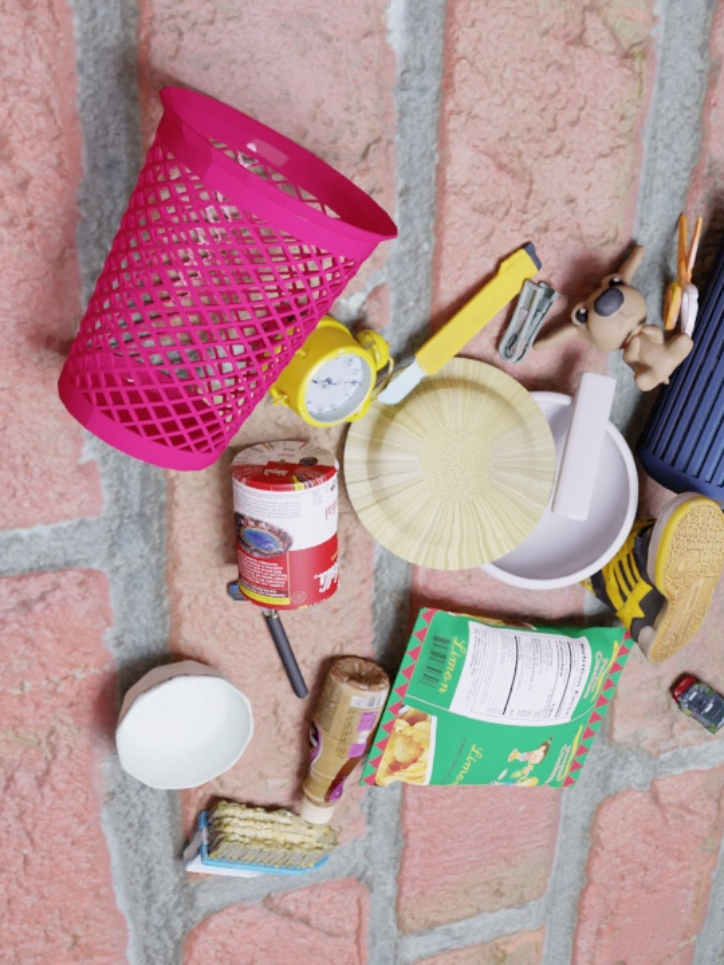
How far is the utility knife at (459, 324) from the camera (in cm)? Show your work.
Edge pixels: (535, 247), (384, 405)
True size across the line of sight ≈ 18.5 cm
Size in the image = √((535 − 384)² + (405 − 247)²) = 219 px
Focal length ≈ 1230 px
Distance from the camera = focal length × true size / size in the image = 1230 × 18.5 / 219 = 103.9 cm
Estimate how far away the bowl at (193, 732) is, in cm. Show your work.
Edge pixels: (115, 729), (254, 729)
True size across the line of sight ≈ 12.1 cm
Size in the image = 254 − 115 = 139 px
Distance from the camera = focal length × true size / size in the image = 1230 × 12.1 / 139 = 107.1 cm
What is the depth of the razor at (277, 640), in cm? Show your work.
Edge pixels: (232, 580), (307, 695)
True size across the line of sight ≈ 12.4 cm
Size in the image = √((307 − 232)² + (695 − 580)²) = 137 px
Distance from the camera = focal length × true size / size in the image = 1230 × 12.4 / 137 = 111.3 cm
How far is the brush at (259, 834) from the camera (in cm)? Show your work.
Edge pixels: (192, 835), (332, 851)
True size across the line of sight ≈ 13.6 cm
Size in the image = √((332 − 192)² + (851 − 835)²) = 141 px
Distance from the camera = focal length × true size / size in the image = 1230 × 13.6 / 141 = 118.6 cm
